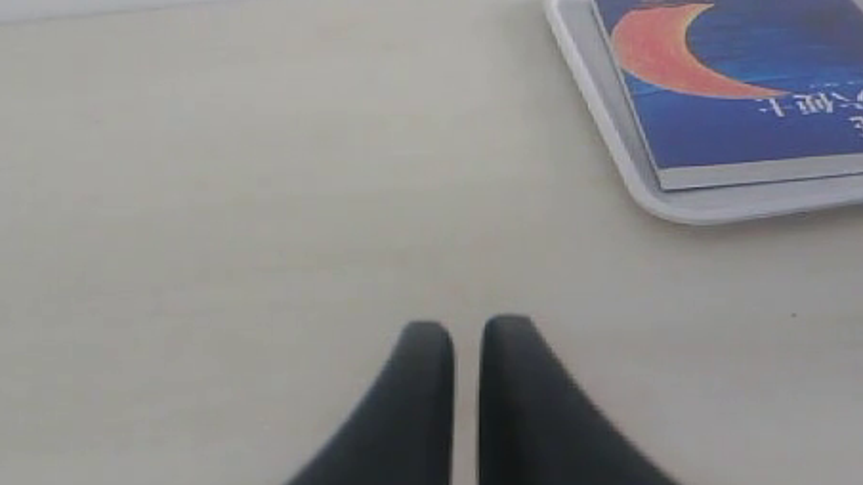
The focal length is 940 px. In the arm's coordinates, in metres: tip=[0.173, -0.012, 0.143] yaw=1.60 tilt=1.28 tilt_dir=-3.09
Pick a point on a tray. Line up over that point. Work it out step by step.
Tray: at (594, 98)
Spot straight below the gripper: below the picture
Gap right in the picture ~ 0.055 m
Gap up in the picture ~ 0.349 m
Picture right, in the arm's axes = (cos(yaw), sin(yaw)) = (cos(1.60), sin(1.60)) = (-0.029, 1.000)
Picture up, in the arm's axes = (-sin(yaw), cos(yaw)) = (-1.000, -0.029)
Move = gap right * picture right + gap up * picture up = 0.055 * (-0.029, 1.000) + 0.349 * (-1.000, -0.029) = (-0.351, 0.045) m
Target = tip + move = (0.173, -0.012) + (-0.351, 0.045) = (-0.178, 0.033) m
Distance to move = sqrt((-0.351)**2 + 0.045**2) = 0.354 m
Lined up already (within 0.02 m)? 0.354 >= 0.02, so no
